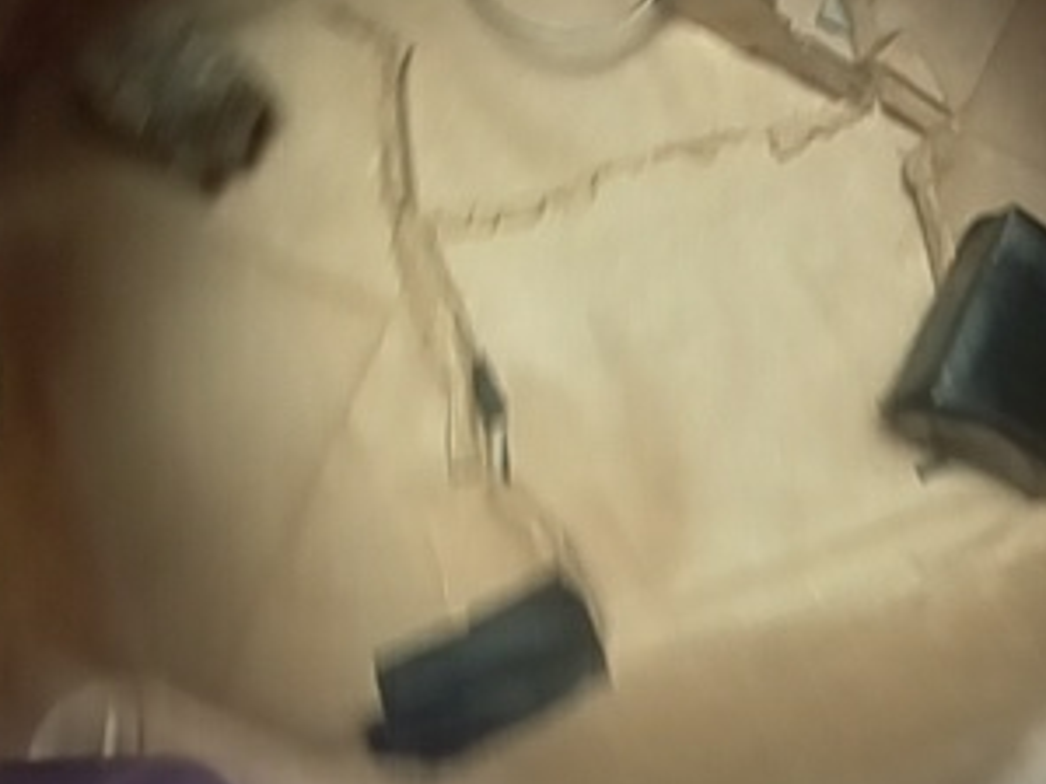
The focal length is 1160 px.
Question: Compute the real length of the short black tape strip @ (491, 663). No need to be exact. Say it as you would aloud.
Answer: fifty-six millimetres

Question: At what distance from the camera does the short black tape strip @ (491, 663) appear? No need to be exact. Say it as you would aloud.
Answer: two hundred fifty millimetres

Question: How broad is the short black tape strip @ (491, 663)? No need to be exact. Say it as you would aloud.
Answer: twenty-four millimetres

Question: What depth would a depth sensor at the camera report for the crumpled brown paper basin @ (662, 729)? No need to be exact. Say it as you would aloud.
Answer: two hundred thirty-seven millimetres

